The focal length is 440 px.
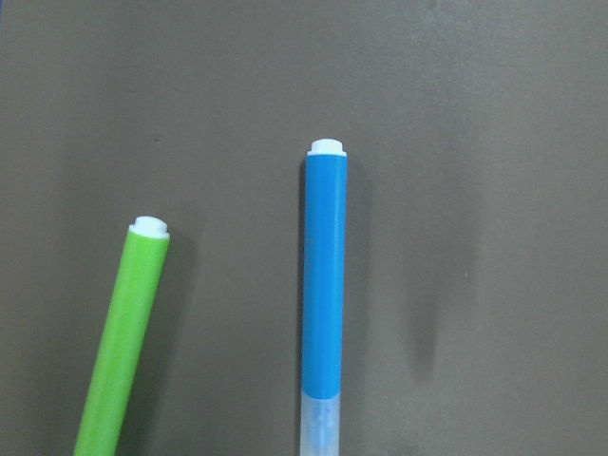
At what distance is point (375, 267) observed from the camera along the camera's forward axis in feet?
0.591

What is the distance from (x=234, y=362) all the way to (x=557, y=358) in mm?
135

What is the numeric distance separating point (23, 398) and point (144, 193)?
101 mm

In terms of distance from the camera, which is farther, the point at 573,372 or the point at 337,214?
the point at 573,372

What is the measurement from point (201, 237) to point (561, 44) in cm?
16.4

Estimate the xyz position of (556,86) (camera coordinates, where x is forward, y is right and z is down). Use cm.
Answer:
(17.5, 10.1, -5.6)

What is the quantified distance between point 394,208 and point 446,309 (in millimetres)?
47

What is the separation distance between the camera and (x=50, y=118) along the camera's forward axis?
176 mm

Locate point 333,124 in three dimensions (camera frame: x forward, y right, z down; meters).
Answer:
(0.176, 0.012, -0.041)

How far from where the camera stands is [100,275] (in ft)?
0.592

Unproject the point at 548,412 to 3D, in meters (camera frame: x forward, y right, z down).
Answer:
(0.185, 0.104, 0.079)

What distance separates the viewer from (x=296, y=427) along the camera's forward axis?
0.184m

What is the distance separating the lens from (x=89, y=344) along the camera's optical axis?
182mm

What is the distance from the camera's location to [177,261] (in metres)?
0.180

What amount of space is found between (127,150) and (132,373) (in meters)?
0.090

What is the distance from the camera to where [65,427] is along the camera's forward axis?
0.605ft

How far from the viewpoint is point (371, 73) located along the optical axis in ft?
0.573

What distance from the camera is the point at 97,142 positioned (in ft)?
0.580

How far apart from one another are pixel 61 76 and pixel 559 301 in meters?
0.223
